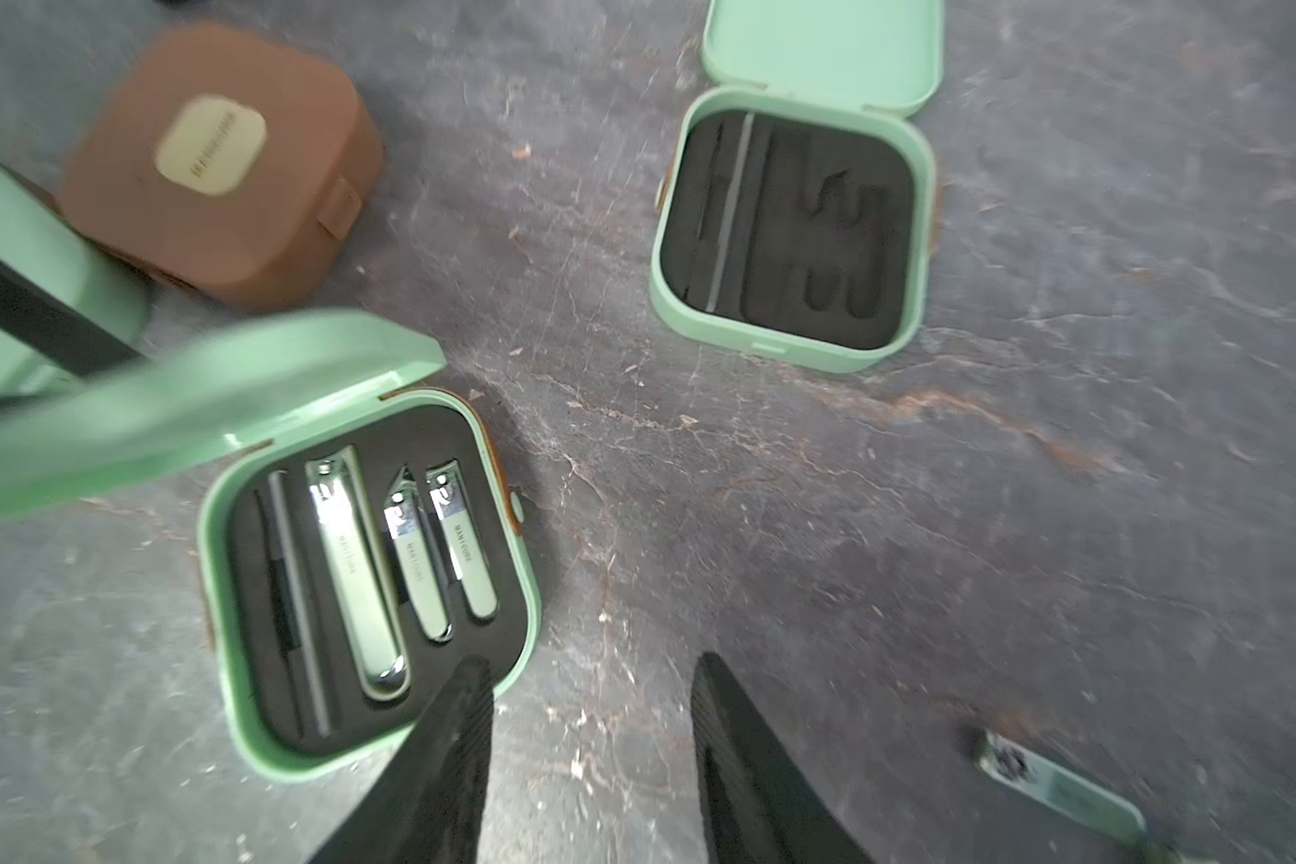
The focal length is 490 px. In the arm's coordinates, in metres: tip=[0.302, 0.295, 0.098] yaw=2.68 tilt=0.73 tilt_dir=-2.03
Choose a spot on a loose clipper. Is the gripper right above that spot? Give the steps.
Loose clipper: pixel (1062, 794)
Spot straight below the gripper: (597, 634)
Error right in the picture ≈ 0.162 m
Error up in the picture ≈ -0.048 m
Picture right, in the arm's axes = (cos(yaw), sin(yaw)) = (cos(2.68), sin(2.68)) = (-0.895, 0.445)
Picture up, in the arm's axes = (-sin(yaw), cos(yaw)) = (-0.445, -0.895)
Move = error right × picture right + error up × picture up = 0.162 × (-0.895, 0.445) + (-0.048) × (-0.445, -0.895) = (-0.124, 0.115) m
Target = tip + move = (0.302, 0.295) + (-0.124, 0.115) = (0.178, 0.410) m
Distance to move = √((-0.124)² + 0.115²) = 0.169 m
Lined up (within 0.02 m)? 0.169 ≥ 0.02, so no
